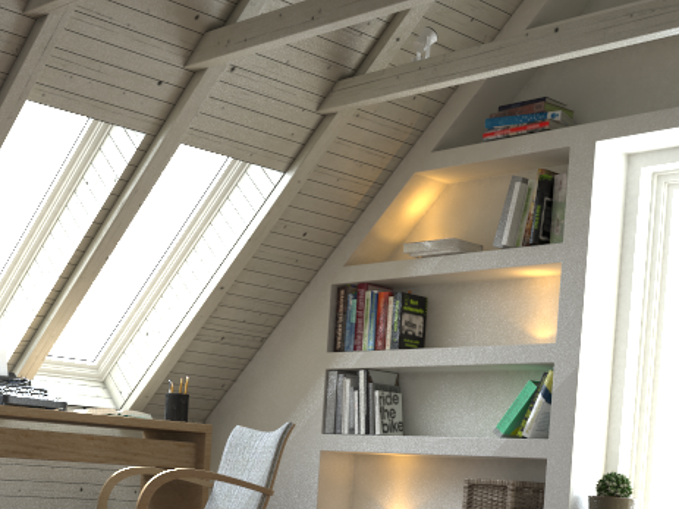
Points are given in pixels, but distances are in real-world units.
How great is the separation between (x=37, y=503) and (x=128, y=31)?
189 cm

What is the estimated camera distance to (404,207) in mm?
5117

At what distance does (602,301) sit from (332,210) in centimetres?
110

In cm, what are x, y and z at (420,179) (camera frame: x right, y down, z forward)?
(29, -27, 505)

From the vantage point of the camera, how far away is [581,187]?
4.51m

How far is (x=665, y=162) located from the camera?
15.0 feet

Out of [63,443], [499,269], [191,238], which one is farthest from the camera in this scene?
[191,238]

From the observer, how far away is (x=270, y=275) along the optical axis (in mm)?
5117

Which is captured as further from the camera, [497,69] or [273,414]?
[273,414]

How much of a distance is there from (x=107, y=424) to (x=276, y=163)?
109 cm

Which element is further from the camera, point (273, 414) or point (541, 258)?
point (273, 414)

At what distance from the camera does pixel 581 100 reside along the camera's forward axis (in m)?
4.82

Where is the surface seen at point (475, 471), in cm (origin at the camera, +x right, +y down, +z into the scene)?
(51, 80, 482)

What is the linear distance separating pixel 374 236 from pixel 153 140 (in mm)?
1140

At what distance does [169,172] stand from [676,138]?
1.73 meters

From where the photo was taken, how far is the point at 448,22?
4692 millimetres

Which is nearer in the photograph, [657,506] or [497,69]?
[497,69]

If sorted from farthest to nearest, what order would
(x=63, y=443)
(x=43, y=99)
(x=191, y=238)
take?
1. (x=191, y=238)
2. (x=63, y=443)
3. (x=43, y=99)

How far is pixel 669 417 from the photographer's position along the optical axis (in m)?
4.53

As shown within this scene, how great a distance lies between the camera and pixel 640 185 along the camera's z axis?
4604 mm

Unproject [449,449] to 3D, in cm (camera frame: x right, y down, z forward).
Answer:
(40, 69, 467)

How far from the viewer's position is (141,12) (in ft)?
13.1

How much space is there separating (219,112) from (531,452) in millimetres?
1541
